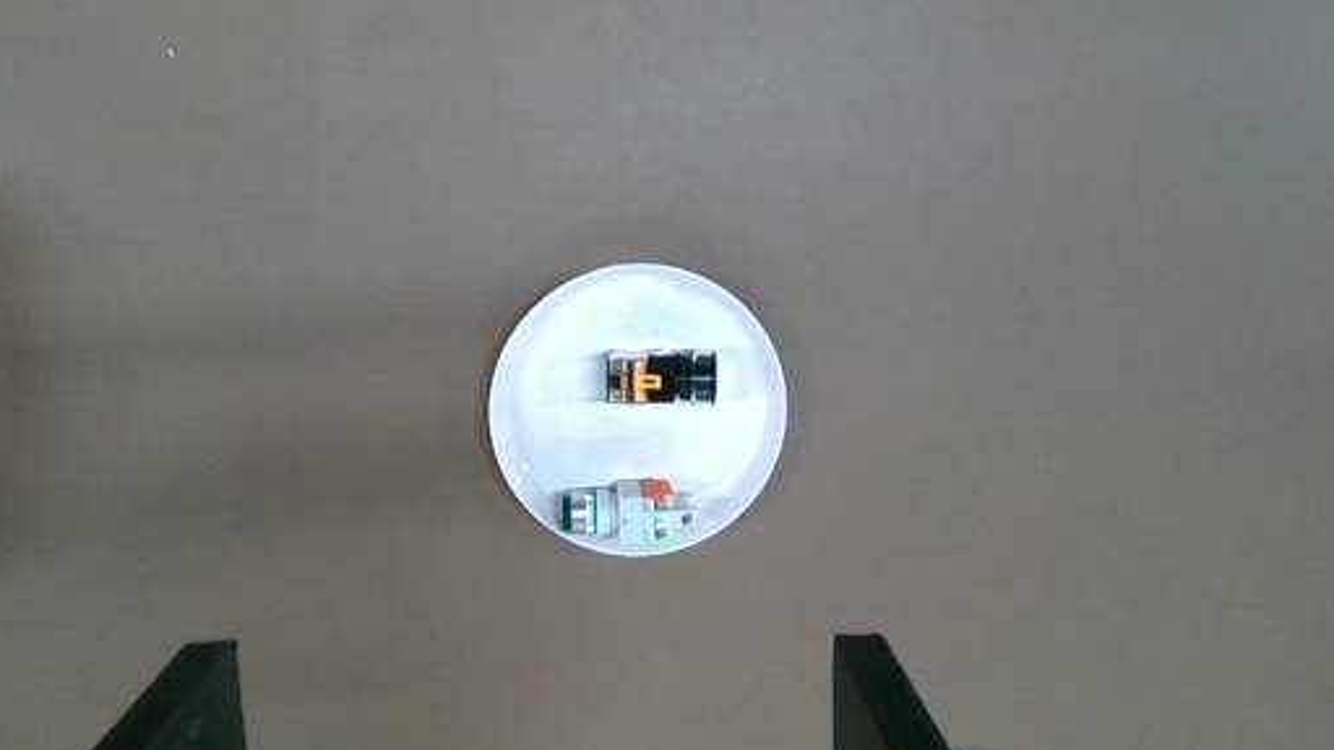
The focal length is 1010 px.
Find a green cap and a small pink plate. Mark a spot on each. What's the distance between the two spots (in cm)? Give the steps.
Green cap: at (634, 511), depth ≈ 62.1 cm
Small pink plate: at (548, 420), depth ≈ 63.4 cm
Gap in the image plane ≈ 7.6 cm
Depth gap = 63.4 - 62.1 = 1.3 cm
Straight-line distance = √(gap in the image plane² + depth gap²) = √(7.6² + 1.3²) = 7.7 cm
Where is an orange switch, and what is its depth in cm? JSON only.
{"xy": [655, 378], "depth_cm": 60.1}
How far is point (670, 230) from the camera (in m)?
0.63
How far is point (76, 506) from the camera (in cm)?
63.0
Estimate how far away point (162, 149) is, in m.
0.61
